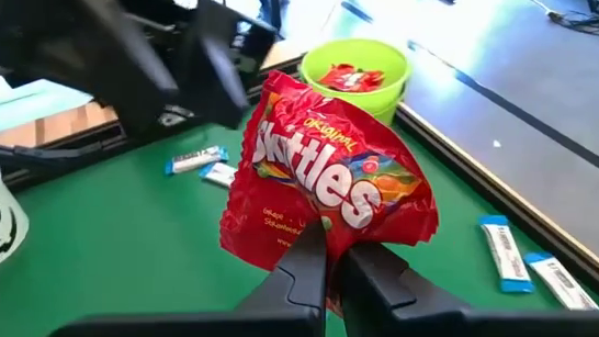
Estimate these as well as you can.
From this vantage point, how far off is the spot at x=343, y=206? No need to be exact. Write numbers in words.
nine centimetres

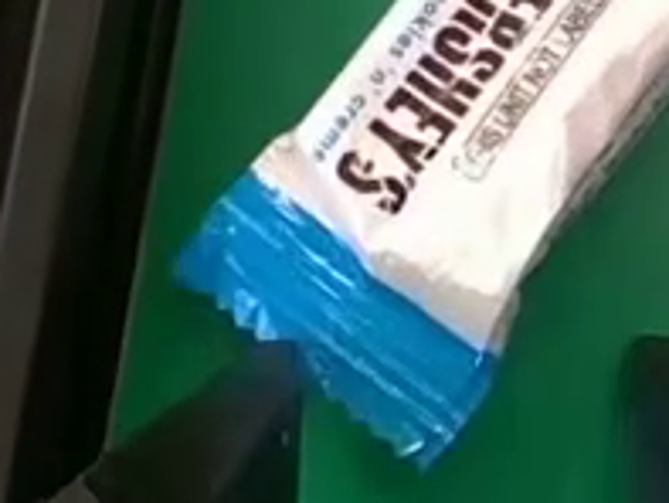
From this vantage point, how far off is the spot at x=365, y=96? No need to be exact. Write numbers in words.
eleven centimetres

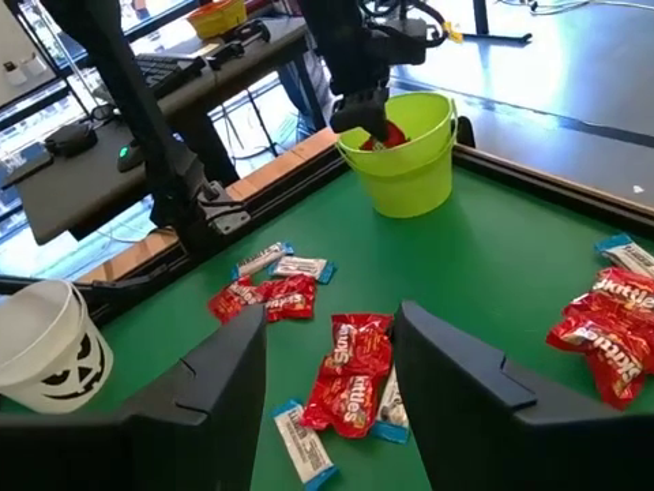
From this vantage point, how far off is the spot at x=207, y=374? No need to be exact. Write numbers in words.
seven centimetres

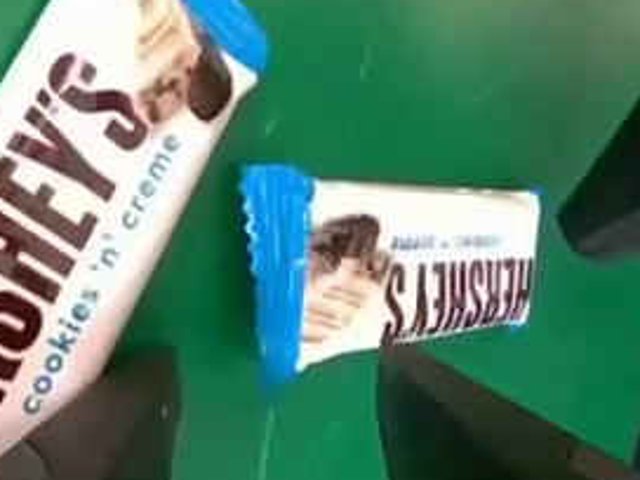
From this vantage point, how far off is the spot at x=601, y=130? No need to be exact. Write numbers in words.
twenty-one centimetres

